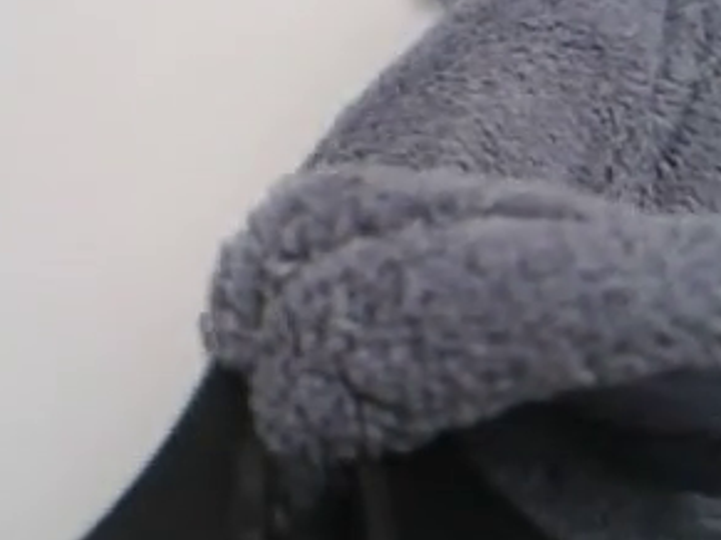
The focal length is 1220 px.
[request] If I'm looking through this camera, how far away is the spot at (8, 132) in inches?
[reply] 18.2 inches
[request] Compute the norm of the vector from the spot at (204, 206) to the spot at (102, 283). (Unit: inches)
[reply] 2.0 inches
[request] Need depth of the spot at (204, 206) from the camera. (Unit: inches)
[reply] 16.6 inches
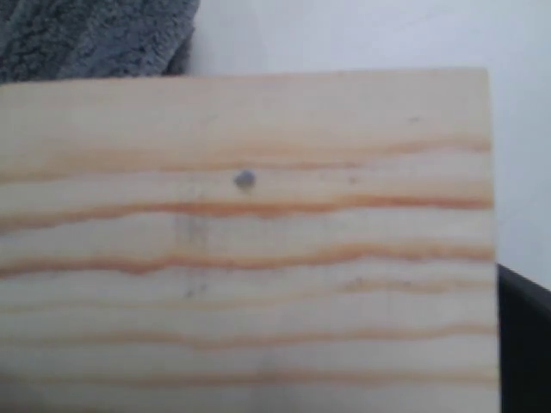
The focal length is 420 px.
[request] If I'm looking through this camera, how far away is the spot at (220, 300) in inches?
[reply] 2.5 inches
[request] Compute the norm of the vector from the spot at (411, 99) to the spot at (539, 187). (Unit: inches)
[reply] 3.8 inches
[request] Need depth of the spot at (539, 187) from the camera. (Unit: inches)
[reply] 5.4 inches
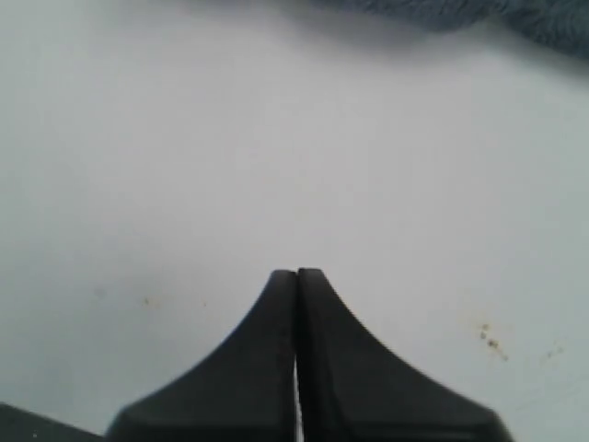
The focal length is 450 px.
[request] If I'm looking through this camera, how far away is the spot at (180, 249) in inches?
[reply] 10.2 inches
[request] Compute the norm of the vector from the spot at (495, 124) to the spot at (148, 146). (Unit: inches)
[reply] 6.8 inches
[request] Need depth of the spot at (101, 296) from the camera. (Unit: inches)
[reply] 11.5 inches
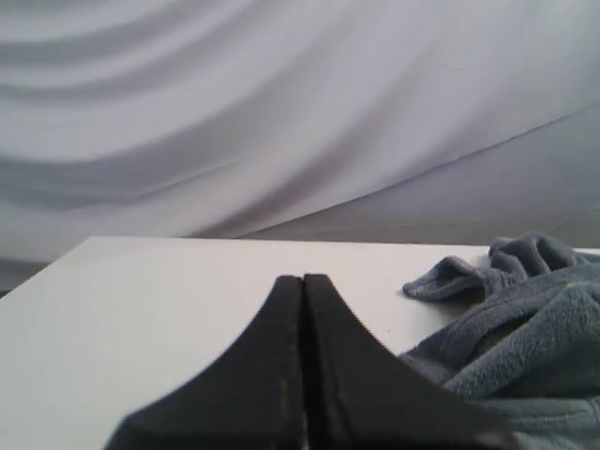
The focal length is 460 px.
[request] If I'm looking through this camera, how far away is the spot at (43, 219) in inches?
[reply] 50.6 inches
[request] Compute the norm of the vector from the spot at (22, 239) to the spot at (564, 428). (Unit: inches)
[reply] 54.5 inches
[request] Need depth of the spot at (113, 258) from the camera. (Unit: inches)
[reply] 28.0 inches
